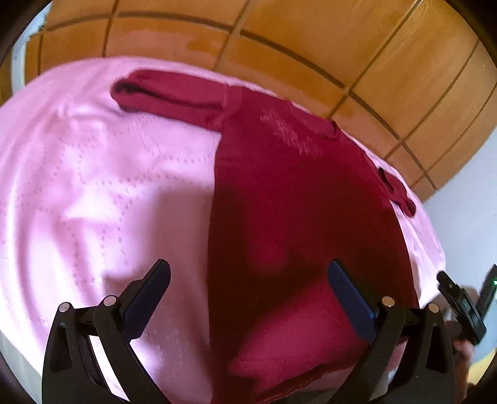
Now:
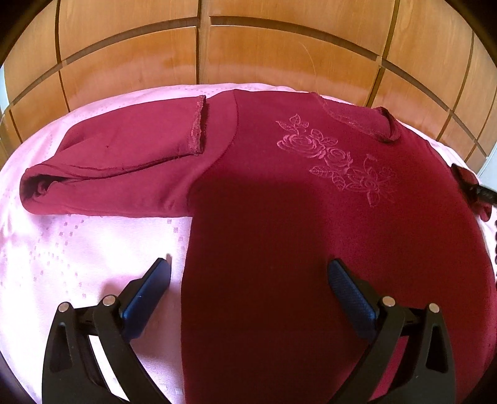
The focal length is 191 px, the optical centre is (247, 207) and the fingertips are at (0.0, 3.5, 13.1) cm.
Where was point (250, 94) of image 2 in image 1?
[251, 90]
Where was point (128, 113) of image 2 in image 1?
[184, 76]
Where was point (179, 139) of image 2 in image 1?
[217, 100]
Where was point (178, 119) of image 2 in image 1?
[215, 91]
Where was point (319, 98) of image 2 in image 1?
[290, 104]
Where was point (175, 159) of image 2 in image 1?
[213, 108]
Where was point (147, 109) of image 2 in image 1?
[197, 79]
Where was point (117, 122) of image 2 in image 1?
[176, 78]
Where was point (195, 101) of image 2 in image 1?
[224, 85]
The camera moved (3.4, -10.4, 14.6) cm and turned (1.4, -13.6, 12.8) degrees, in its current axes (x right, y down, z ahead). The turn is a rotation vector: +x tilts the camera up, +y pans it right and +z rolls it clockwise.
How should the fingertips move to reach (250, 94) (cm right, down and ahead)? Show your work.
Match in image 1: (251, 90)
Lens distortion: too large to triangulate
Estimated depth ~ 23.0 cm
Right of the camera ~ 0.4 cm
Down from the camera ~ -15.6 cm
From the fingertips = (right, down, depth) - fingertips = (0.4, -15.6, 23.0) - (0.0, 3.5, 13.1) = (0.4, -19.1, 9.9) cm
Would the fingertips close on that exact spot? no
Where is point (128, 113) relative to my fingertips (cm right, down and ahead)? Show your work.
Match in image 1: (184, 76)
Lens distortion: large, but it mostly cancels out here
Without the rotation = (184, 76) rotated by (-1.4, 13.6, -12.8) degrees = (207, 102)
Disparity in x = 207 - 128 = 79 px
Pixels from centre = 207 - 247 = -40 px
Depth = (focal length * move right - pixels from centre * move ahead) / disparity = (191 * 3.4 - (-40) * 14.6) / 79 = (649.4 - (-584)) / 79 = 1233.4 / 79 = 15.6 cm
Right of the camera ~ -12.7 cm
Down from the camera ~ -10.0 cm
From the fingertips = (right, down, depth) - fingertips = (-12.7, -10.0, 15.6) - (0.0, 3.5, 13.1) = (-12.7, -13.5, 2.5) cm
Would the fingertips close on that exact spot? no
